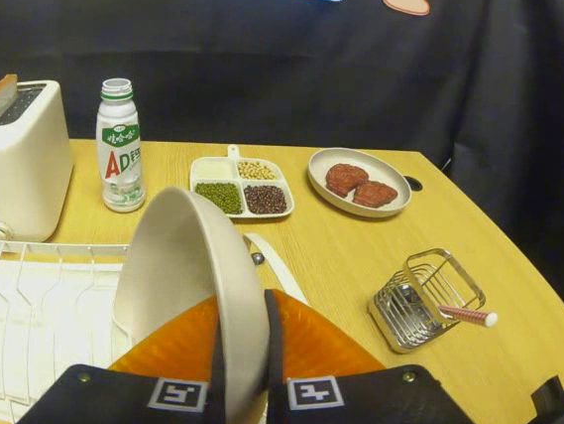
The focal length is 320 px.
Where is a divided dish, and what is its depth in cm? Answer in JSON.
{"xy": [242, 185], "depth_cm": 49.0}
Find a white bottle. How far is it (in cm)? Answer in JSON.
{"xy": [120, 145], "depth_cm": 34.3}
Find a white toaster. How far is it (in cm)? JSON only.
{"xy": [11, 166], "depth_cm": 25.1}
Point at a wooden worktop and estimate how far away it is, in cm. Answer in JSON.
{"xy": [481, 244], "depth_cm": 43.0}
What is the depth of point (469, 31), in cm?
78.5
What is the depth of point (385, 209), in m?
0.49
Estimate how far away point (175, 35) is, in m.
0.61
